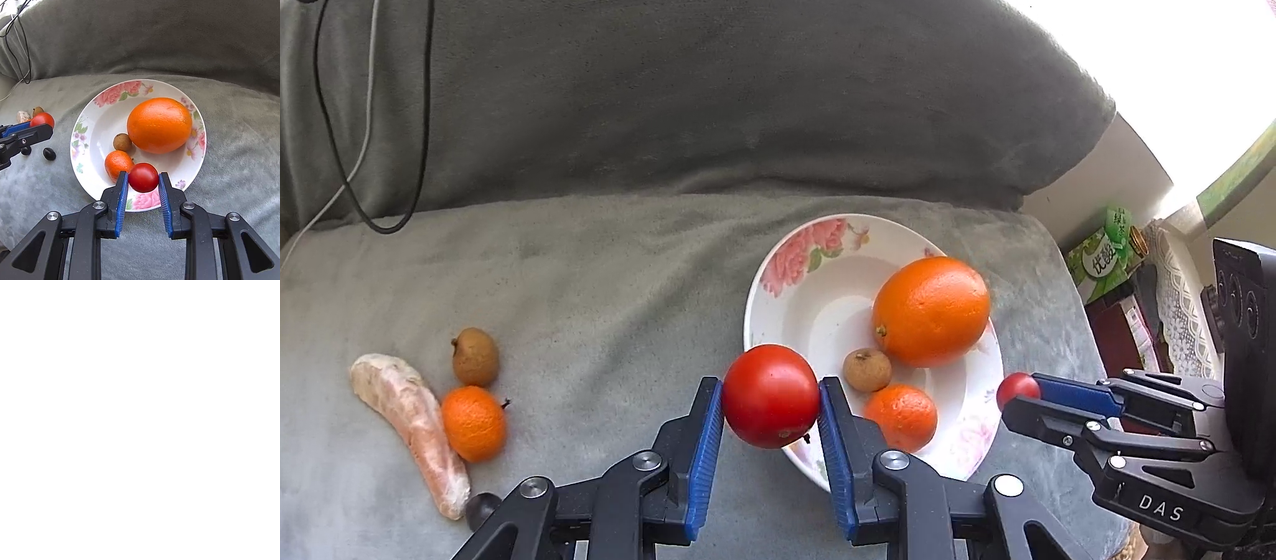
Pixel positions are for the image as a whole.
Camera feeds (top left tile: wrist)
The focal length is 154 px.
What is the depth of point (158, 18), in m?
0.167
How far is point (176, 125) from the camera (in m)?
0.150
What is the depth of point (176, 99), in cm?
20.0
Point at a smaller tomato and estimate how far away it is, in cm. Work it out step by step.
Position in the image: (143, 177)
Endpoints: (143, 162), (143, 193)
Size in the image = 193 - 162 = 31 px
Actual size ≈ 2.4 cm
Depth = focal length * actual size / size in the image = 154 * 2.4 / 31 = 11.9 cm
